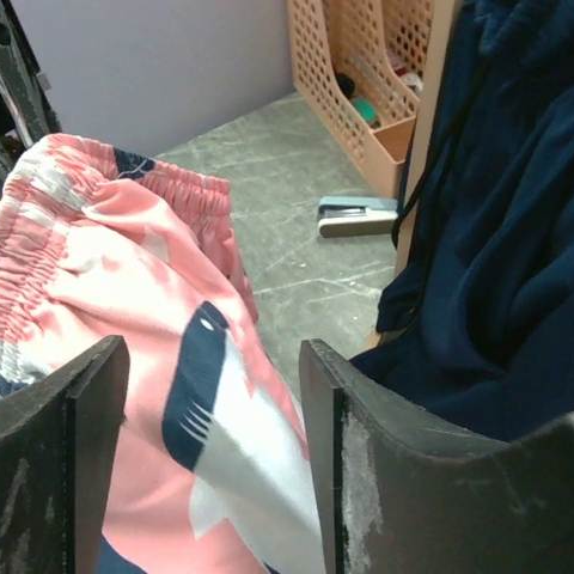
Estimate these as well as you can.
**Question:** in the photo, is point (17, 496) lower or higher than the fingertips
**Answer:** Point (17, 496) is lower in the photo.

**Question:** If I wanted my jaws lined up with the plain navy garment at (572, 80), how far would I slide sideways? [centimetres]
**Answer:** Around 15.7 cm right.

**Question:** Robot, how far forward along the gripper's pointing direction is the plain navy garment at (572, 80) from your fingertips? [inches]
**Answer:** 5.4 in ahead.

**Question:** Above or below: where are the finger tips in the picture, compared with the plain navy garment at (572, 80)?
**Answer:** In the picture, the finger tips are below the plain navy garment at (572, 80).

